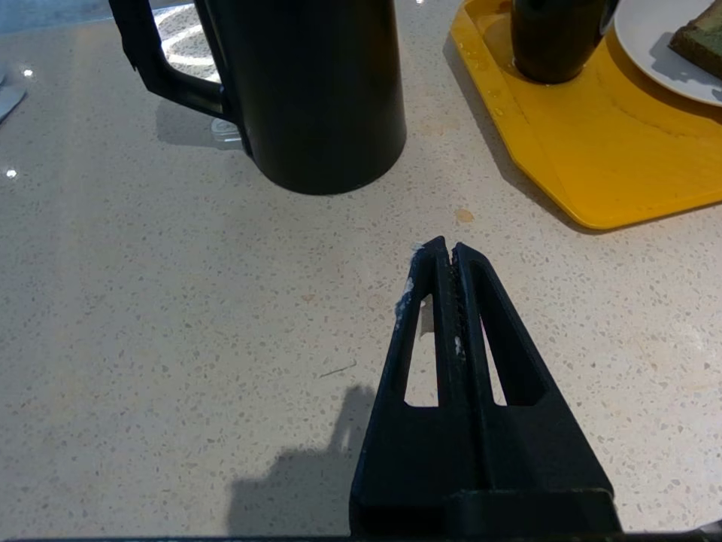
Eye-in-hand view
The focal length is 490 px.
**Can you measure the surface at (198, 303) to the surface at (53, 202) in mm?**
164 millimetres

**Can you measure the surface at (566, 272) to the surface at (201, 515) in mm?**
284 millimetres

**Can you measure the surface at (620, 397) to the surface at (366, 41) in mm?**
276 millimetres

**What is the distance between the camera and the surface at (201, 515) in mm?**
287 millimetres

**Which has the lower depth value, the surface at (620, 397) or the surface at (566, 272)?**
the surface at (620, 397)

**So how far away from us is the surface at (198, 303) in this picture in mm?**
358 millimetres

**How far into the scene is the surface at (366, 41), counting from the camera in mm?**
307 millimetres

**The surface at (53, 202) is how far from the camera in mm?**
417 millimetres

